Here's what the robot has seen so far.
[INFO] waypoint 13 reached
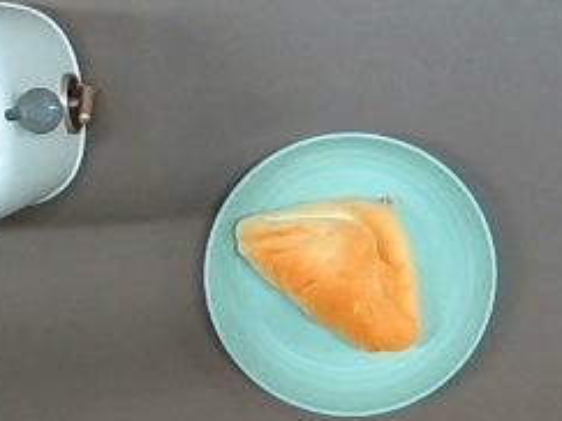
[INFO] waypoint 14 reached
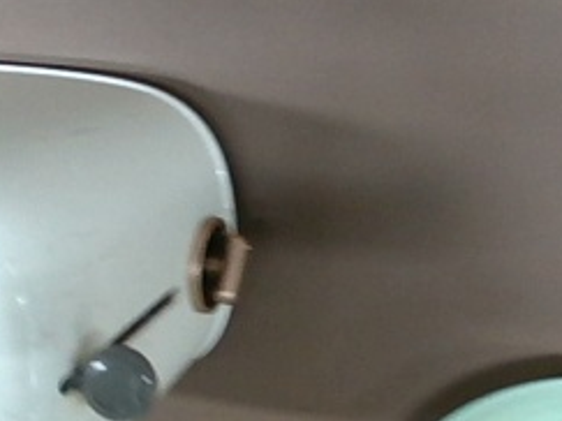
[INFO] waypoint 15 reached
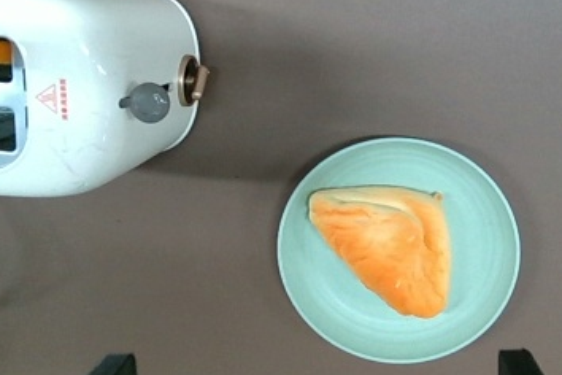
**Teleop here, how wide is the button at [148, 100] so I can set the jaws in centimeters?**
Approximately 2.4 cm.

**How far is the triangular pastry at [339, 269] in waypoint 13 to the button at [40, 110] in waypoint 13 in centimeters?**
The distance is about 21.6 cm.

